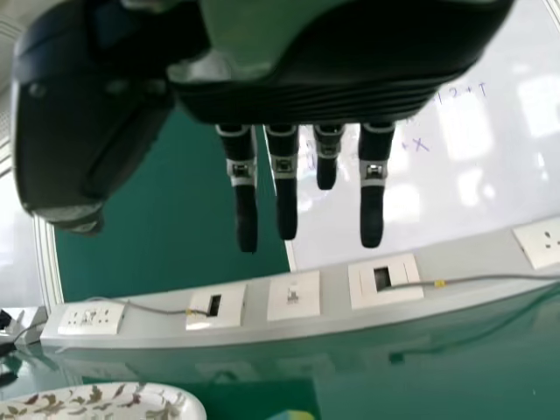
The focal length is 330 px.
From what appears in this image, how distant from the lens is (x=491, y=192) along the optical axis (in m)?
0.53

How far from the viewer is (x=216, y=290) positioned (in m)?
0.61

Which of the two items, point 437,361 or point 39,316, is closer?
point 437,361

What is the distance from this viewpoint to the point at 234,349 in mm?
502

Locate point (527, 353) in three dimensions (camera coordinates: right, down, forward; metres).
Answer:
(0.236, 0.147, 0.273)

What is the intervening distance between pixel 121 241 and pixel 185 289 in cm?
21.5

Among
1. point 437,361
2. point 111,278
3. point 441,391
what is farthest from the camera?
point 111,278

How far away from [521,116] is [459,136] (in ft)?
0.43

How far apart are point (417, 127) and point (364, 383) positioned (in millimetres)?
448

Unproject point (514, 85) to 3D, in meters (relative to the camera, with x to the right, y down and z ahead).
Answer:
(0.411, -0.239, 0.525)

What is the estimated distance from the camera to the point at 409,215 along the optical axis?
57.0cm

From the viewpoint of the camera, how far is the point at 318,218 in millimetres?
612

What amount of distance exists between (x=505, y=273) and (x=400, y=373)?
24.7cm

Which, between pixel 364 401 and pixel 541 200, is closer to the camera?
pixel 364 401

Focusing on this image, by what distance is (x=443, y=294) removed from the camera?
459 mm

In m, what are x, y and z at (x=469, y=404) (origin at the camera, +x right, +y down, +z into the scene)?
(0.150, 0.171, 0.238)

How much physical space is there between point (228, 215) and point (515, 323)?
53.1cm

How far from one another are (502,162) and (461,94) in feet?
0.49

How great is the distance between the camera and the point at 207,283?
2.132 ft

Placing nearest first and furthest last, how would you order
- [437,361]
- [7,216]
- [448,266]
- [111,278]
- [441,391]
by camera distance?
[441,391] → [437,361] → [448,266] → [111,278] → [7,216]

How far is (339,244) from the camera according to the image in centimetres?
59.6

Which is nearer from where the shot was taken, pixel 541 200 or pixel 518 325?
pixel 518 325

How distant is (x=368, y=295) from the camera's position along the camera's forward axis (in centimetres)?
50.3
